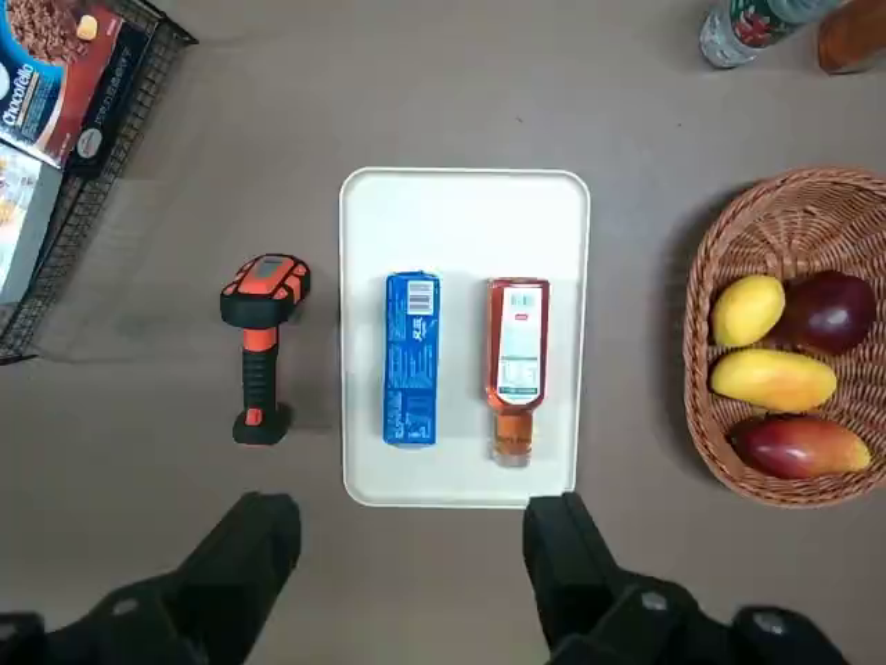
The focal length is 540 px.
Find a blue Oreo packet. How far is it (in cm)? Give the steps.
Position in the image: (409, 358)
Edges: (409, 445), (413, 272)
Apparent size = √((413 - 409)² + (445 - 272)²) = 173 px
Actual size ≈ 17.8 cm
Depth = focal length × actual size / apparent size = 540 × 17.8 / 173 = 55.6 cm
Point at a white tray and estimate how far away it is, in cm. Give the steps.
Position in the image: (464, 222)
Edges: (459, 507), (465, 169)
Apparent size = √((465 - 459)² + (507 - 169)²) = 338 px
Actual size ≈ 38.2 cm
Depth = focal length × actual size / apparent size = 540 × 38.2 / 338 = 61.0 cm
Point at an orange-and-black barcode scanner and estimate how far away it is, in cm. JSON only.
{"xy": [260, 344], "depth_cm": 51.7}
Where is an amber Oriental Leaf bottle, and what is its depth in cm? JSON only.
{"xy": [517, 365], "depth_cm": 53.8}
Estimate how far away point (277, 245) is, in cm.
58.4
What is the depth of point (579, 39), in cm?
54.7
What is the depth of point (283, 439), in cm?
61.8
